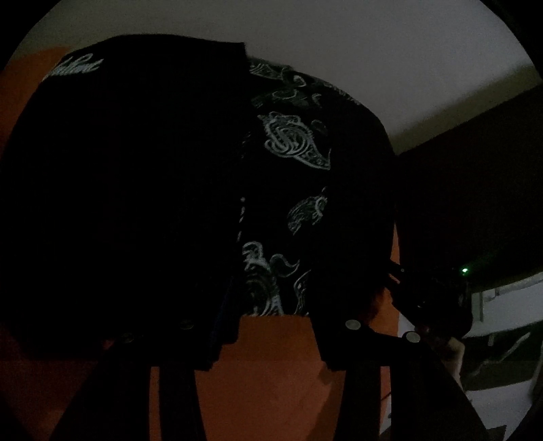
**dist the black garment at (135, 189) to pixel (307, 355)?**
0.250 m

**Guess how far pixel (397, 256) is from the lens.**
0.402 m

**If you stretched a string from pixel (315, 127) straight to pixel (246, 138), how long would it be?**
0.090 m

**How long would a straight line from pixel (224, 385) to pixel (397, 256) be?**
0.419 m

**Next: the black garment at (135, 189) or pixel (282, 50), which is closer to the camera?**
The black garment at (135, 189)

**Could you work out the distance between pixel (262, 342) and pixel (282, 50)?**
0.558 m

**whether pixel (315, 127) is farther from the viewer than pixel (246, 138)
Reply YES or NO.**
YES

